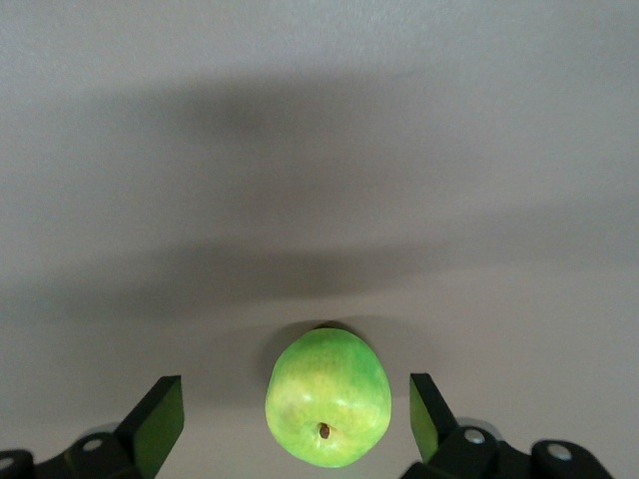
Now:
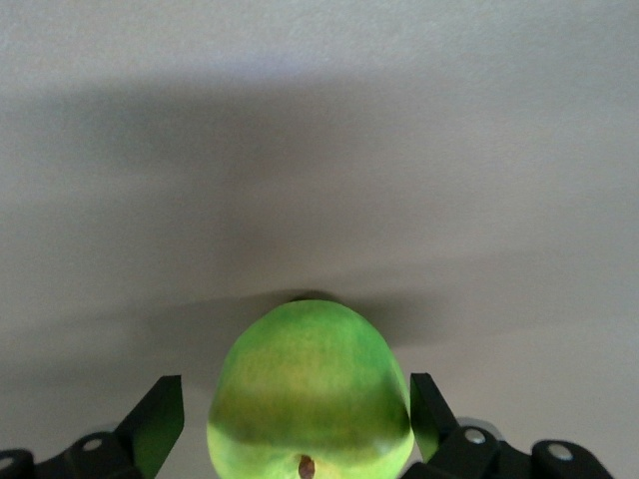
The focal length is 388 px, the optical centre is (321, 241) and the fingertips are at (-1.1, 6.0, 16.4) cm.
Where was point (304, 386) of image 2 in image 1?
[322, 383]
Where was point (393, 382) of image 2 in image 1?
[377, 382]
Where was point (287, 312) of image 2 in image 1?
[312, 338]
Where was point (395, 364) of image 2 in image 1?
[381, 371]
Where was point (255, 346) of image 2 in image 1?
[294, 359]
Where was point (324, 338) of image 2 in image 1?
[335, 355]
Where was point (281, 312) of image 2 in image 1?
[309, 337]
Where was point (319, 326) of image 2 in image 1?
[332, 347]
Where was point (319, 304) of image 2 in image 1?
[334, 332]
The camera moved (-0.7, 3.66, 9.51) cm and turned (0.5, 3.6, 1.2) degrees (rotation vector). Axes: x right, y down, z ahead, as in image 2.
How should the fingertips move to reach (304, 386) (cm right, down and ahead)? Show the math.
In image 1: (322, 383)
Lens distortion: small
Without the rotation = (322, 383) rotated by (-0.5, -3.6, -1.2) degrees = (301, 387)
Parallax in x = 301 - 304 = -3 px, too small to triangulate
Depth: about 13.1 cm
Right of the camera = (x - centre x) * depth / focal length = (304 - 321) * 13.1 / 388 = -0.6 cm
Down from the camera = (y - centre y) * depth / focal length = (386 - 241) * 13.1 / 388 = 4.9 cm
From the fingertips = (right, down, depth) - fingertips = (-0.6, 4.9, 13.1) - (-1.1, 6.0, 16.4) = (0.5, -1.1, -3.3) cm
If I closed now, would that point be between the fingertips? maybe
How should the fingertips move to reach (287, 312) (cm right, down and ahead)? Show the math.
In image 1: (312, 338)
Lens distortion: small
Without the rotation = (312, 338) rotated by (-0.5, -3.6, -1.2) degrees = (290, 342)
Parallax in y = 342 - 312 = 30 px
Pixels from centre = 342 - 241 = 101 px
Depth = (focal length * move down - pixels from centre * move ahead) / parallax = (388 * 3.66 - 101 * 9.51) / 30 = (1420.08 - 960.51) / 30 = 459.57 / 30 = 15.3 cm
Right of the camera = (x - centre x) * depth / focal length = (287 - 321) * 15.3 / 388 = -1.3 cm
Down from the camera = (y - centre y) * depth / focal length = (312 - 241) * 15.3 / 388 = 2.8 cm
From the fingertips = (right, down, depth) - fingertips = (-1.3, 2.8, 15.3) - (-1.1, 6.0, 16.4) = (-0.2, -3.2, -1.1) cm
If I closed now, would that point be between the fingertips? no
